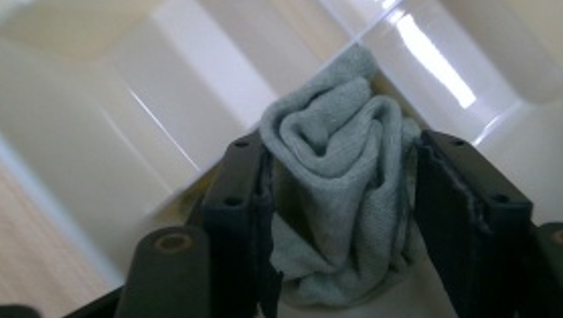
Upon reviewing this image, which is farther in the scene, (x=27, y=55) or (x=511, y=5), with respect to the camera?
(x=511, y=5)

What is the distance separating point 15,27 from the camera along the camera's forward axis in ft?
0.357

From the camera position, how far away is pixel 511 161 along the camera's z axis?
0.141m

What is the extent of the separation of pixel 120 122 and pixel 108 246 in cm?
4.2

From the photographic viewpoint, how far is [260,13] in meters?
0.148

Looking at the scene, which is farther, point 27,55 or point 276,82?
point 276,82

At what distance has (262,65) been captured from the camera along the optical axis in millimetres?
149

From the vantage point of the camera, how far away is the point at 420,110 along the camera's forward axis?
14.8 cm

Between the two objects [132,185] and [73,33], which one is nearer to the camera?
[73,33]

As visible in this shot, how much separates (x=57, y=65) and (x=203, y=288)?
107mm

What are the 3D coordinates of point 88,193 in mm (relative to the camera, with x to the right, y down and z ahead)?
(-65, 12, 154)

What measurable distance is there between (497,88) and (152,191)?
0.407ft

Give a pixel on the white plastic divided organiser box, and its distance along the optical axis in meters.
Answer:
(82, 35), 0.132 meters

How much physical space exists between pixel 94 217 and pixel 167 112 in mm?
44

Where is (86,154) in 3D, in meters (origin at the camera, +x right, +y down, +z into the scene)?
(-0.065, -0.002, 0.152)

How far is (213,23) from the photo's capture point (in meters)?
0.148

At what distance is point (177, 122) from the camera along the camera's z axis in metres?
0.150

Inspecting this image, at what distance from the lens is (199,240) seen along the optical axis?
0.220 feet
